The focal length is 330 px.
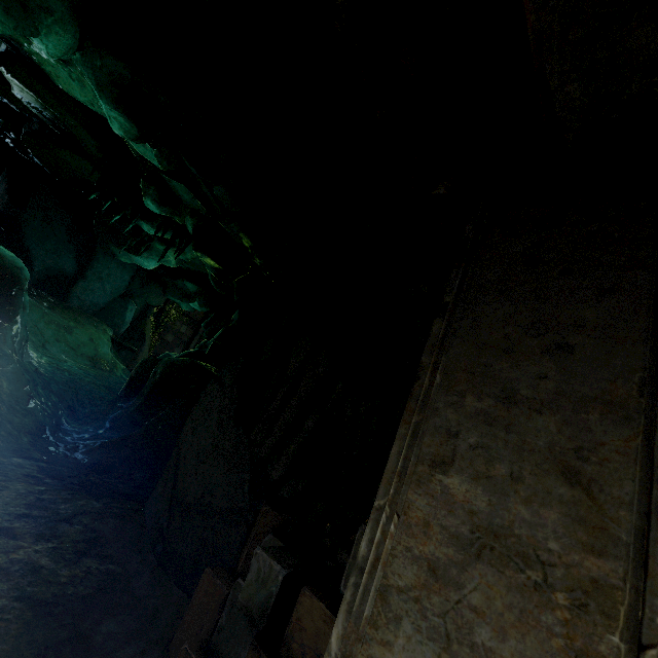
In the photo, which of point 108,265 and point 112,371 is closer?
point 112,371

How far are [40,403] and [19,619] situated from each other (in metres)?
7.76

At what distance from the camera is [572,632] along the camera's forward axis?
0.63 m

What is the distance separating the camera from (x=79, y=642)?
8.47ft

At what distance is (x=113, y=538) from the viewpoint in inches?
163

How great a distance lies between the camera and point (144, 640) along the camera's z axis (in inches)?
111

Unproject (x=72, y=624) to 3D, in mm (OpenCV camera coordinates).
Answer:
(-2114, 2436, 2711)

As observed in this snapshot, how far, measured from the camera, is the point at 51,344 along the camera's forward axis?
1595 cm

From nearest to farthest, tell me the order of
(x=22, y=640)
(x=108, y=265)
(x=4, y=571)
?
(x=22, y=640) → (x=4, y=571) → (x=108, y=265)

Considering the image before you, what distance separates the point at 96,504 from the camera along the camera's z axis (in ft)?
15.5

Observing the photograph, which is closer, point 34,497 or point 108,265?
point 34,497

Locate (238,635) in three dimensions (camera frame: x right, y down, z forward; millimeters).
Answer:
(-622, 2099, 2250)

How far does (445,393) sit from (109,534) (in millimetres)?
5078

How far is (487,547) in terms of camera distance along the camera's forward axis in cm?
77

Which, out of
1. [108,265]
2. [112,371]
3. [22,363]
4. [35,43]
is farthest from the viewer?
[108,265]

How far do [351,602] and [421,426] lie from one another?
0.60 metres

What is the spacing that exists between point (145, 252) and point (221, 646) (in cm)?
1991

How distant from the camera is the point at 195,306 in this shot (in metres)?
23.9

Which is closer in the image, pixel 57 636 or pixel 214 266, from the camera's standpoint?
pixel 57 636

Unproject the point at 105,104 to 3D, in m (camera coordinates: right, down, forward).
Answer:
(-5.58, -5.60, 8.20)

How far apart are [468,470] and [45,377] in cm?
1321

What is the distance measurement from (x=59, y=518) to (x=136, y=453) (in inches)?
147

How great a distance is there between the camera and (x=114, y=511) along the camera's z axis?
463cm
